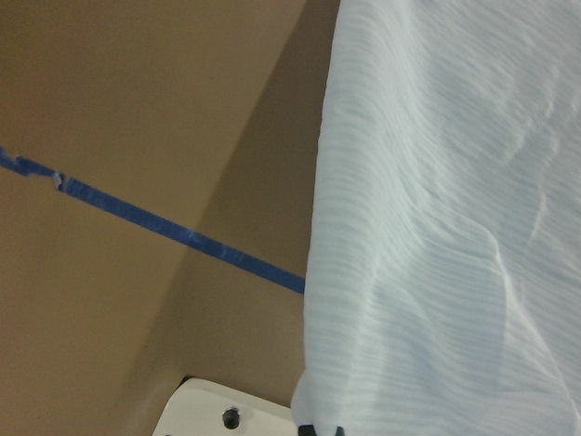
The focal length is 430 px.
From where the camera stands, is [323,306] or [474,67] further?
[474,67]

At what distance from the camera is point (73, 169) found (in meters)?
0.254

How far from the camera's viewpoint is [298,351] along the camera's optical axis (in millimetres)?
280

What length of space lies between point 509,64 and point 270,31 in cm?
14.5

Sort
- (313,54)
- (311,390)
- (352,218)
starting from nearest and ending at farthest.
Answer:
(311,390), (352,218), (313,54)

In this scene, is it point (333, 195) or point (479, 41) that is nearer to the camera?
point (333, 195)

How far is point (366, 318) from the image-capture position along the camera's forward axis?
0.724 feet

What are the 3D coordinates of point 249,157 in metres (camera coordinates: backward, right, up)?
(-0.260, -0.025, 0.036)

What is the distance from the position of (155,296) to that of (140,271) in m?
0.018

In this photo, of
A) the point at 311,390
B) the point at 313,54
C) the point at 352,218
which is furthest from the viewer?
the point at 313,54

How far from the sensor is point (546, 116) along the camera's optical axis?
0.266 m

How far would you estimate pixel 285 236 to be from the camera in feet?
0.883

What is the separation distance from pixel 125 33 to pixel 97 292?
153mm

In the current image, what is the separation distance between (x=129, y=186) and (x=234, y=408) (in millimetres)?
154

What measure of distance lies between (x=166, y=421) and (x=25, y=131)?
0.640 feet

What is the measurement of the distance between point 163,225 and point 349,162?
0.127m

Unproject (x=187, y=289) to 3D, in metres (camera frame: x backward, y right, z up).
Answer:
(-0.268, -0.064, -0.044)

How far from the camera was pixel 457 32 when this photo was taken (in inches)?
10.04

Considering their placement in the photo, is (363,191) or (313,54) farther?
(313,54)

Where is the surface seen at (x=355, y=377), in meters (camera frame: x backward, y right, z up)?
(-0.202, 0.030, -0.075)

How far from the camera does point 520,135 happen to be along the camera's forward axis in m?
0.273

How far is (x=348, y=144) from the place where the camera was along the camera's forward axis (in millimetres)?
200

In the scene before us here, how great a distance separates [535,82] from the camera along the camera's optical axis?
0.864 feet
